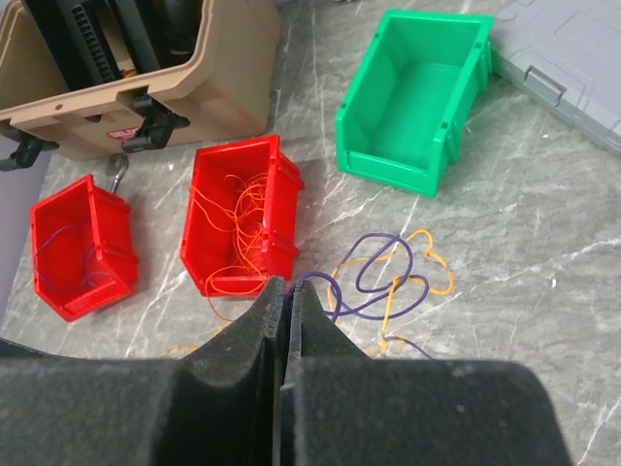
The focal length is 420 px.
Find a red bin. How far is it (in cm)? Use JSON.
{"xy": [83, 256], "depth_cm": 67.1}
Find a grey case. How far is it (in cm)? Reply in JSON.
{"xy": [606, 58], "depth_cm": 38.3}
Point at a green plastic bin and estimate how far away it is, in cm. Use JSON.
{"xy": [424, 73], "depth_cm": 51.2}
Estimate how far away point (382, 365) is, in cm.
3.3
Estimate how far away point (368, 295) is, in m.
0.466
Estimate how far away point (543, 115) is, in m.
0.441
